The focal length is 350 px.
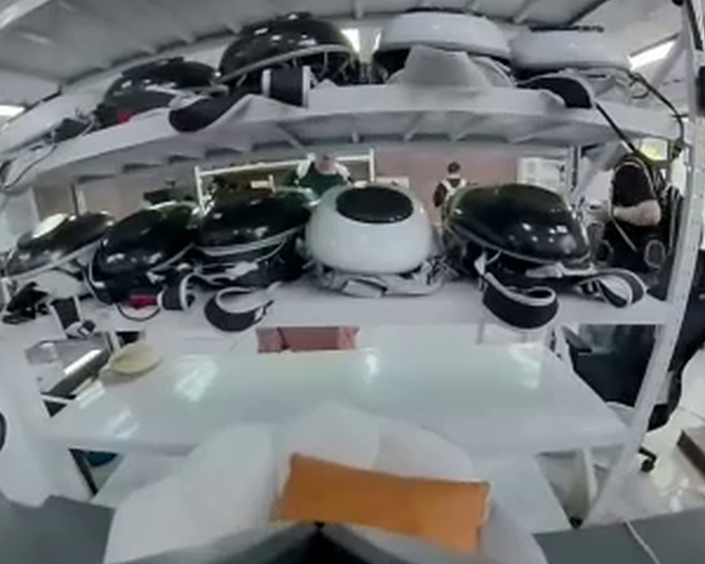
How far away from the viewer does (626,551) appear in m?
0.73

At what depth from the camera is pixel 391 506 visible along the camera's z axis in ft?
1.73

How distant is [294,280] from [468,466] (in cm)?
59.9

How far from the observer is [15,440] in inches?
33.58

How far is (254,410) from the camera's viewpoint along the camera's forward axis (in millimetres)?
1011

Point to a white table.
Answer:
(339, 395)

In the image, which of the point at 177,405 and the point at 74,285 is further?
the point at 177,405

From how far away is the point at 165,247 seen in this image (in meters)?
0.89

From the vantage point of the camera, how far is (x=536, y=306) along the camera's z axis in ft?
2.06

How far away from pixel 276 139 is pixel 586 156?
3.440 ft

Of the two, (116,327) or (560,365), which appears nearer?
(116,327)

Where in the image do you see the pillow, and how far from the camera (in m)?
(384, 504), 0.532 m

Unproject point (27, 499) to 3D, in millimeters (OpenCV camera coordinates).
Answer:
(-1254, 779, 871)

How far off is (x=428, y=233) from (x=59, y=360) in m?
1.59

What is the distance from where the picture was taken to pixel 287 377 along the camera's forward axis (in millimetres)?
1216

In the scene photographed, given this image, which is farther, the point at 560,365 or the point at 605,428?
the point at 560,365

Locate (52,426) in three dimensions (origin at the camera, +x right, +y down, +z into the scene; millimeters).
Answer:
(-1050, 465, 923)

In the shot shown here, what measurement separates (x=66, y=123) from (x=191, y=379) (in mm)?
943

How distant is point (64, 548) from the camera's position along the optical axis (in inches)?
28.32
